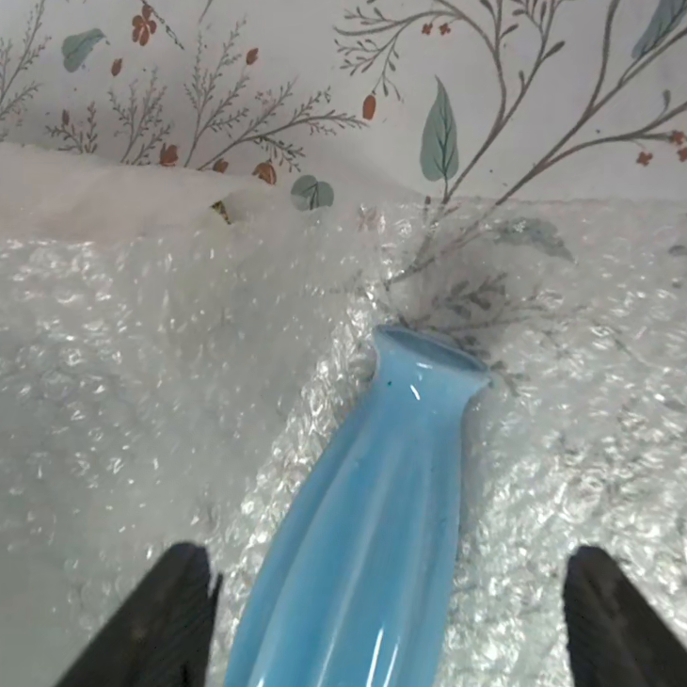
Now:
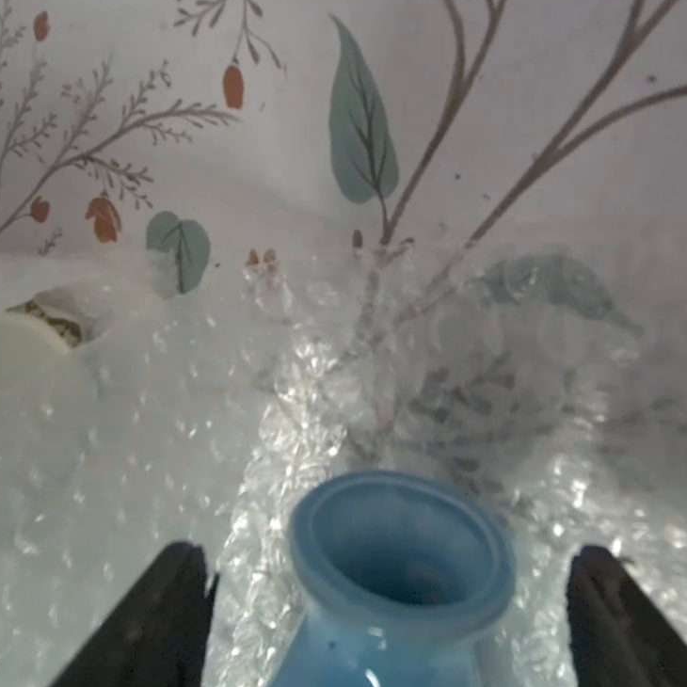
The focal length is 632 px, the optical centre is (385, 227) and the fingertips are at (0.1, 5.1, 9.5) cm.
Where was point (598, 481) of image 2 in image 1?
[542, 348]
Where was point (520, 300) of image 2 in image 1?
[515, 242]
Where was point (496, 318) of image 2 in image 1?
[500, 251]
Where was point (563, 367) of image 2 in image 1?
[532, 282]
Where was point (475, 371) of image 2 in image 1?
[483, 283]
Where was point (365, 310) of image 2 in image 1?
[426, 241]
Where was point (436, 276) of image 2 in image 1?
[470, 225]
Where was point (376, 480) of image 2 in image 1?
[418, 328]
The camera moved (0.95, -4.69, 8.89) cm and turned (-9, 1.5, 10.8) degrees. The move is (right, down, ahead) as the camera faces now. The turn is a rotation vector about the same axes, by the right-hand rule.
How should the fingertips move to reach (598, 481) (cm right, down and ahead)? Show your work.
In image 1: (542, 348)
Lens distortion: small
Corrected for the turn = (542, 348) rotated by (9, -1.5, -10.8) degrees = (533, 218)
Parallax in y = 218 − 481 = -263 px
Pixels from centre = 218 − 227 = -9 px
Depth = (focal length × move down − pixels from centre × move ahead) ÷ parallax = (632 × (-4.69) − (-9) × 8.89) ÷ (-263) = (-2964.08 − (-80.01)) ÷ (-263) = -2884.07 ÷ (-263) = 11.0 cm
Right of the camera ≈ 3.7 cm
Down from the camera ≈ 4.1 cm
From the fingertips = (right, down, depth) − fingertips = (3.7, 4.1, 11.0) − (0.1, 5.1, 9.5) = (3.6, -1.0, 1.5) cm
Between the fingers? no
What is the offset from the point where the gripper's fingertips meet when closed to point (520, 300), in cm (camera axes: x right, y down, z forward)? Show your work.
In image 1: (515, 242)
Lens distortion: small
Corrected for the turn = (515, 242) rotated by (9, -1.5, -10.8) degrees = (490, 120)
Parallax in y = 120 − 300 = -180 px
Pixels from centre = 120 − 227 = -107 px
Depth = (focal length × move down − pixels from centre × move ahead) ÷ parallax = (632 × (-4.69) − (-107) × 8.89) ÷ (-180) = (-2964.08 − (-951.23)) ÷ (-180) = -2012.85 ÷ (-180) = 11.2 cm
Right of the camera = (x − centre x) × depth ÷ focal length = (520 − 385) × 11.2 ÷ 632 = 2.4 cm
Down from the camera = (y − centre y) × depth ÷ focal length = (300 − 227) × 11.2 ÷ 632 = 1.3 cm
From the fingertips = (right, down, depth) − fingertips = (2.4, 1.3, 11.2) − (0.1, 5.1, 9.5) = (2.3, -3.8, 1.7) cm
Between the fingers? no
